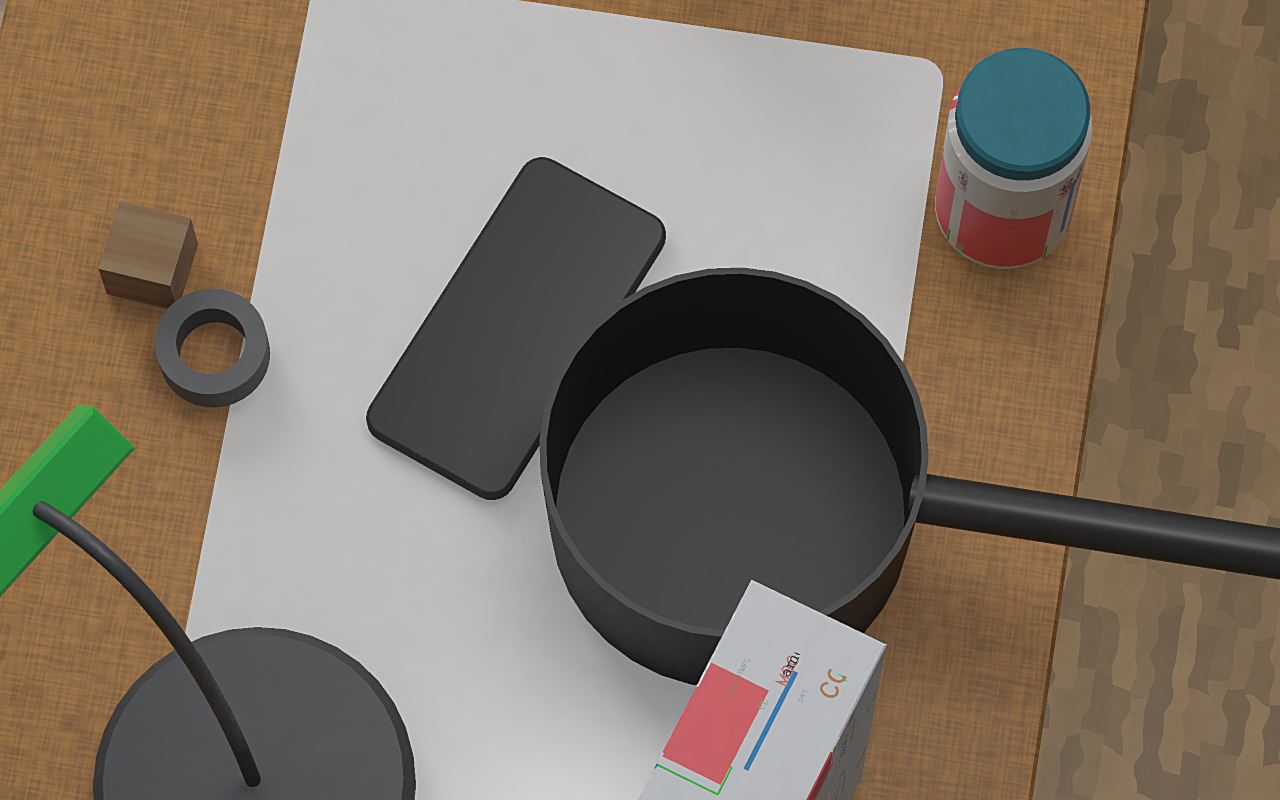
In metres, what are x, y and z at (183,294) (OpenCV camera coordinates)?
(-0.212, -0.049, 2.035)

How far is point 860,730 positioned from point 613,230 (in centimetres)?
31.9

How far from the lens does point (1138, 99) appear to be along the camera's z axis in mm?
2934

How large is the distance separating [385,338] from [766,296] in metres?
0.189

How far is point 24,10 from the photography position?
2.082 meters

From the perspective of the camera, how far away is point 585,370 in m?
1.954

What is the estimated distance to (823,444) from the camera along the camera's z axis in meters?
2.005

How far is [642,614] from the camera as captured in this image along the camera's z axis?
188.5cm

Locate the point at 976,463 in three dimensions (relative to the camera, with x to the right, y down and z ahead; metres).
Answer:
(0.154, 0.029, 2.008)

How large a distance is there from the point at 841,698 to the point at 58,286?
48.9cm

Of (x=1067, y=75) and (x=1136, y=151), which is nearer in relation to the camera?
(x=1067, y=75)

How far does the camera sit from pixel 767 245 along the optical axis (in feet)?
6.696

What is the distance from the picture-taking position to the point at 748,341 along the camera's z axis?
6.599ft

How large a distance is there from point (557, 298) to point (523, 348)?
0.095ft

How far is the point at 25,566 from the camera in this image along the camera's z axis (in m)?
1.746

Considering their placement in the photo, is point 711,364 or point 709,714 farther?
point 711,364

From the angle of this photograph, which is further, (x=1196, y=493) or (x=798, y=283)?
(x=1196, y=493)
